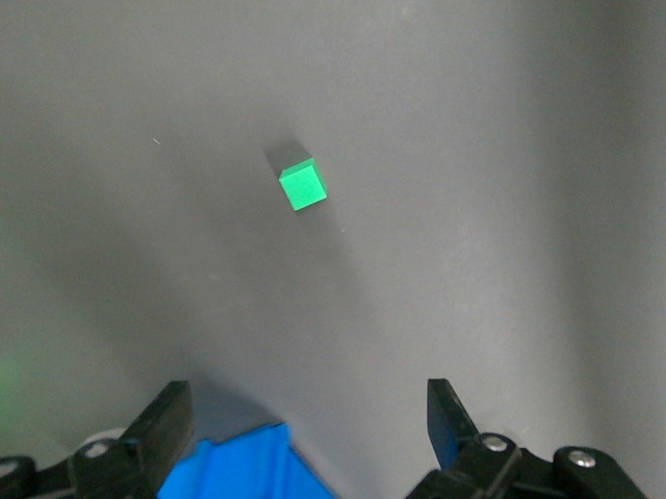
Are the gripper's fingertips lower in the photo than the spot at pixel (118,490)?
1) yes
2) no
2
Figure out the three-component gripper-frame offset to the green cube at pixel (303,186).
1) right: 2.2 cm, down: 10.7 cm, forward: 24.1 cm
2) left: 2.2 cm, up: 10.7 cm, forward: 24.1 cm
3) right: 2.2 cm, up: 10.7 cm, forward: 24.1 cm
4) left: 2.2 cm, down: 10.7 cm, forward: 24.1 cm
2
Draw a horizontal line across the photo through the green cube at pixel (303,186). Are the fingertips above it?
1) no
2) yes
1
